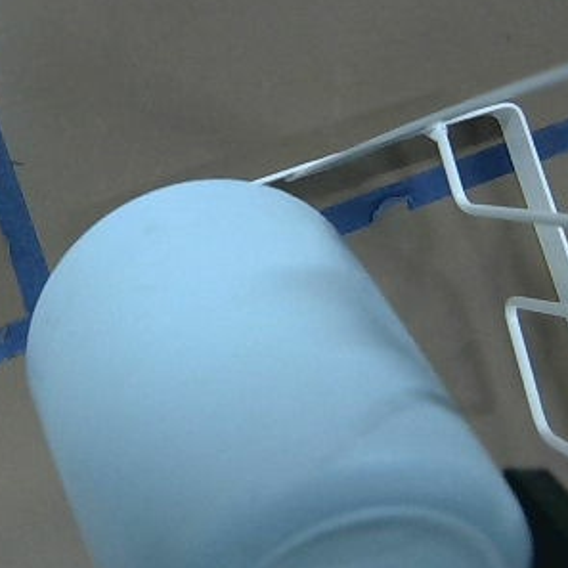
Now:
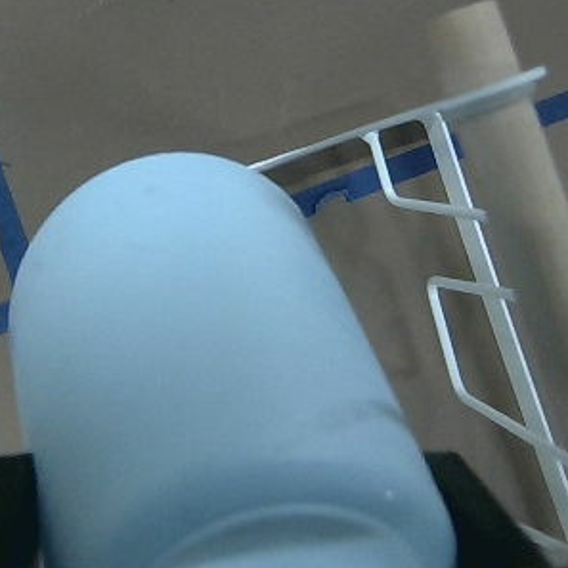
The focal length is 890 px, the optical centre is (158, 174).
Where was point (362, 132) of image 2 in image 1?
[428, 128]
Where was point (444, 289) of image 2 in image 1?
[524, 311]
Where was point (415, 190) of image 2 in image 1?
[490, 194]
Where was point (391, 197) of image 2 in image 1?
[461, 203]
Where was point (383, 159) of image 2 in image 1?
[452, 160]
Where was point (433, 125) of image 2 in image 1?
[509, 120]
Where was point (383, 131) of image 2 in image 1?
[452, 126]
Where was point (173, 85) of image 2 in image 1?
[209, 74]
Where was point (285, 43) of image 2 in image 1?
[338, 26]
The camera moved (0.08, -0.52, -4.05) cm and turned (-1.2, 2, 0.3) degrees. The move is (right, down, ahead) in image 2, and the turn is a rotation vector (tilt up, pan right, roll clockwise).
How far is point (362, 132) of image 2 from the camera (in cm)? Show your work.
Same point in image 1: (428, 128)
Lens distortion: small
With the camera's turn undone = (428, 128) rotated by (1.2, -2, -0.3) degrees = (394, 109)
Parallax in x = 394 - 362 = 32 px
Pixels from centre = 394 - 158 = 236 px
Depth = (focal length * move right - pixels from centre * move ahead) / parallax = (890 * 0.08 - 236 * (-4.05)) / 32 = (71.2 - (-955.8)) / 32 = 1027 / 32 = 32.1 cm
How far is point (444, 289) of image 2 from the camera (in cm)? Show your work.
Same point in image 1: (524, 311)
Lens distortion: small
With the camera's turn undone = (524, 311) rotated by (1.2, -2, -0.3) degrees = (488, 288)
Parallax in x = 488 - 444 = 44 px
Pixels from centre = 488 - 158 = 330 px
Depth = (focal length * move right - pixels from centre * move ahead) / parallax = (890 * 0.08 - 330 * (-4.05)) / 44 = (71.2 - (-1336.5)) / 44 = 1407.7 / 44 = 32.0 cm
